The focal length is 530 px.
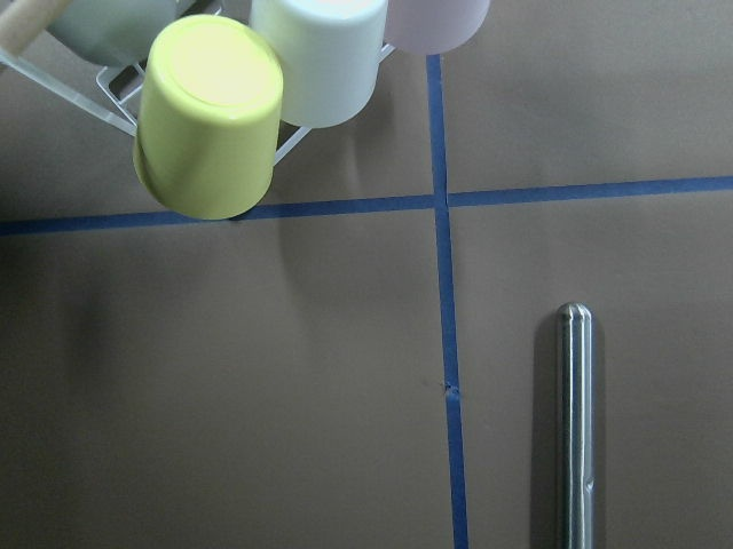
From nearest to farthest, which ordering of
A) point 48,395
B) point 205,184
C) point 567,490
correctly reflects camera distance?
point 205,184, point 567,490, point 48,395

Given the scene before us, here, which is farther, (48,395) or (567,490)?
(48,395)

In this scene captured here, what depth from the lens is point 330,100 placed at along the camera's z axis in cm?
26.8

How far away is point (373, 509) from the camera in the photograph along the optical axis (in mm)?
378

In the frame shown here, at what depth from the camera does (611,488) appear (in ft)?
1.211

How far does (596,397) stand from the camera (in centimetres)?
36.6

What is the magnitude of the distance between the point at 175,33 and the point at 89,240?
8.51 inches

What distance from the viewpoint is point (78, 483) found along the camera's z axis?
38.6 centimetres

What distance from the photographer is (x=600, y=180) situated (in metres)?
0.373

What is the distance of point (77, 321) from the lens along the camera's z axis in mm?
388

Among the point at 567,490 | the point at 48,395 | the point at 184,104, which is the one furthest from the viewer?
the point at 48,395

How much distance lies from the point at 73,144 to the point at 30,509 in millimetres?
269

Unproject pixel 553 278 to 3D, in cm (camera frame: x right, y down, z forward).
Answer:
(13.1, 0.1, 37.3)

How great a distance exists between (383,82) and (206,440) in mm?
286

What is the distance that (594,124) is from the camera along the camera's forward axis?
373 millimetres

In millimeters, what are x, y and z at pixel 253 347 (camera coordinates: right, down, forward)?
(-81, 50, 382)

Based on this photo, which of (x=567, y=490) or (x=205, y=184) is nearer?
(x=205, y=184)

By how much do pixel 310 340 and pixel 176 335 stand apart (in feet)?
0.319

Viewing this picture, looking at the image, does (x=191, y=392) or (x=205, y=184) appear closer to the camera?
(x=205, y=184)

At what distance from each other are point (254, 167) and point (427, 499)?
259mm

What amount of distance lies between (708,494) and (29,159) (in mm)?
540

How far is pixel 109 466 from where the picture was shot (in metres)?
0.385

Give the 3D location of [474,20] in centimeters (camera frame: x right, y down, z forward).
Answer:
(5.9, -14.2, 29.2)
